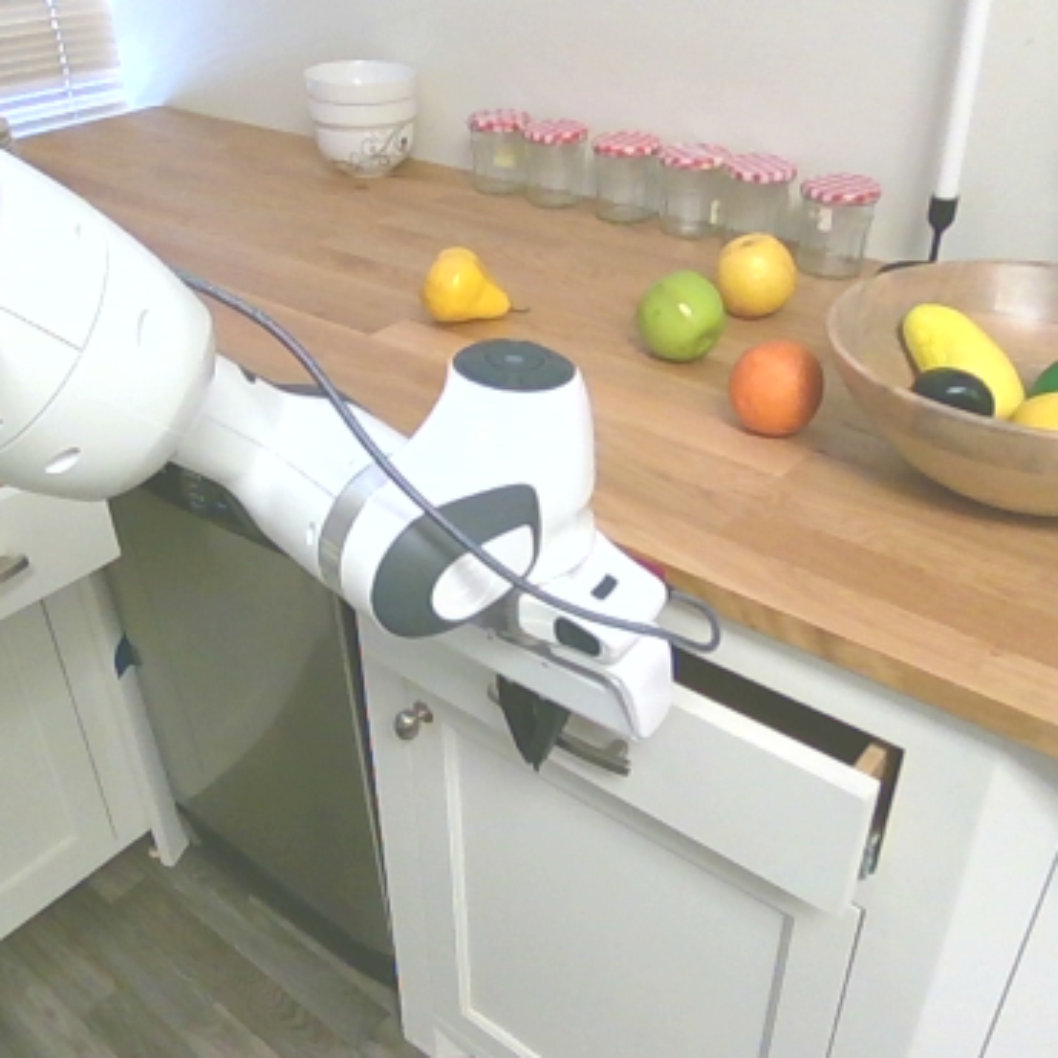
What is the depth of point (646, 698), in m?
0.677
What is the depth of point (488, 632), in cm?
75.4
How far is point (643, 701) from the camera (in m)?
0.677
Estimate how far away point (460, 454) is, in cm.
58.1
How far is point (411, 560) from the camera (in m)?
0.561
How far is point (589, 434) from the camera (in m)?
0.629
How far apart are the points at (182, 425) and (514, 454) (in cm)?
21.8
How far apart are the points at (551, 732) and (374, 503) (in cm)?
28.2
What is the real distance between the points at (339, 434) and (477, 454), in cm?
8.7
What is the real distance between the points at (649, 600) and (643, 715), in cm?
7.3
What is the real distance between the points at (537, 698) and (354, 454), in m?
0.255
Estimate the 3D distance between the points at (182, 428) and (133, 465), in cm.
2.2
